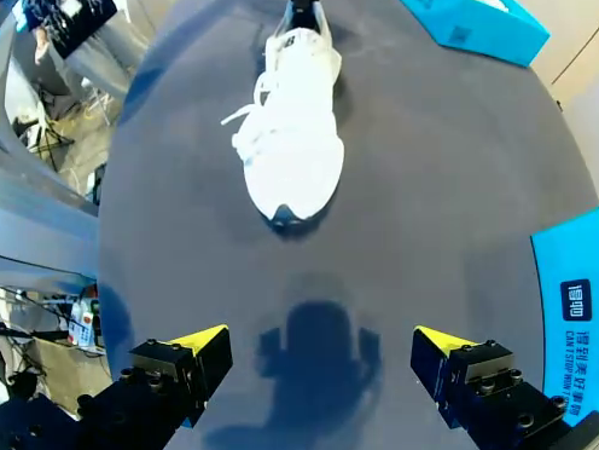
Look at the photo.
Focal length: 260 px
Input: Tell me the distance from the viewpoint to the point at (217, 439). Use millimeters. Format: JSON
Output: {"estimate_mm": 221}
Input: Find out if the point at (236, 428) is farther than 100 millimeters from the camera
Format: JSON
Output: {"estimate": true}
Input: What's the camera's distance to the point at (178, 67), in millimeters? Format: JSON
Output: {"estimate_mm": 387}
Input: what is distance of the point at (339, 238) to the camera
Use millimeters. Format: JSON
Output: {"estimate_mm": 278}
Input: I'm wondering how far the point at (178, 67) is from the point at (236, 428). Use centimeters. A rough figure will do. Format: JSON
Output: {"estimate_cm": 60}
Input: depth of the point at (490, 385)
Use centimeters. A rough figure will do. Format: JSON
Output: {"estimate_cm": 5}
